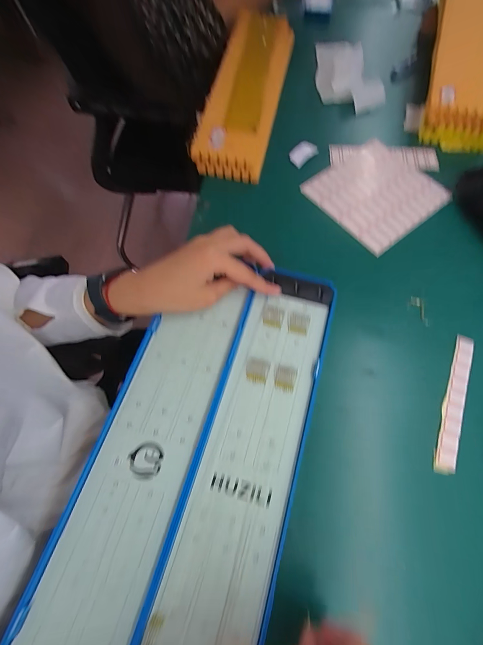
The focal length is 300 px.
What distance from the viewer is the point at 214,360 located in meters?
0.294

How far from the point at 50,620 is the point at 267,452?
0.666 feet

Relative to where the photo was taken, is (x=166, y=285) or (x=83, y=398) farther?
(x=83, y=398)

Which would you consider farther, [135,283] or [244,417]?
[135,283]

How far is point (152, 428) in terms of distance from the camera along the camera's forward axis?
266mm

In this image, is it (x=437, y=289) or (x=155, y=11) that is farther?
(x=155, y=11)

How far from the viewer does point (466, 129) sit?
0.415 meters

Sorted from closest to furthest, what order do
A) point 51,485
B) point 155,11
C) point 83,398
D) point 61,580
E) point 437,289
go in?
1. point 61,580
2. point 51,485
3. point 83,398
4. point 437,289
5. point 155,11

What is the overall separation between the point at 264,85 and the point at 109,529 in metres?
0.569

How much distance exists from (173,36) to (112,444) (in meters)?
0.720

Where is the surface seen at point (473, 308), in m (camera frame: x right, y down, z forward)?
(0.288, -0.015, 0.357)

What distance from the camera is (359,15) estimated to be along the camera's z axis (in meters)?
0.607

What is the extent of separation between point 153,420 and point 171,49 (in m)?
0.709

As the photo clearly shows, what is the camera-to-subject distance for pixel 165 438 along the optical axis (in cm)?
26.2

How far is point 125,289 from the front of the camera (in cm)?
30.3

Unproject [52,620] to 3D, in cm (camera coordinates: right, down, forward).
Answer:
(-14.2, 22.5, 20.8)

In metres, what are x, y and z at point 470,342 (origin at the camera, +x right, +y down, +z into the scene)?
(0.241, 0.024, 0.298)

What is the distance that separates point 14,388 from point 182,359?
14.4cm

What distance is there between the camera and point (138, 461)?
0.832 feet

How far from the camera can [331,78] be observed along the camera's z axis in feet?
1.598

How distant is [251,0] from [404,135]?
14.65 inches

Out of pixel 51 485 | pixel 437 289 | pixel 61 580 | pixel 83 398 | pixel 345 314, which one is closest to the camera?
pixel 61 580

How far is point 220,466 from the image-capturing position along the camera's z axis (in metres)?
0.250
